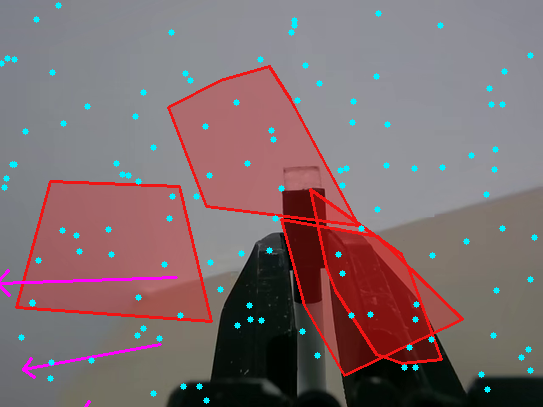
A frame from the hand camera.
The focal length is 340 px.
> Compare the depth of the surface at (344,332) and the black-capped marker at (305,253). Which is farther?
black-capped marker at (305,253)
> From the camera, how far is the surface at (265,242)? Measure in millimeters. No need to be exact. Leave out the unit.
93
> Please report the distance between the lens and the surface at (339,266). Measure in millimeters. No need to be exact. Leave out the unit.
84
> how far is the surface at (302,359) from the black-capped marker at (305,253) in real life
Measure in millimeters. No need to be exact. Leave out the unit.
34
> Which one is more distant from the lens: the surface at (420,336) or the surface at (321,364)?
surface at (321,364)
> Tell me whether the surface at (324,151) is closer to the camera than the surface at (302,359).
No
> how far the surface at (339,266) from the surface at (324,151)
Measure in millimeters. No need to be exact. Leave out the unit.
475
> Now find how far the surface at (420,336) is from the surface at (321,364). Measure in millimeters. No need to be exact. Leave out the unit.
54
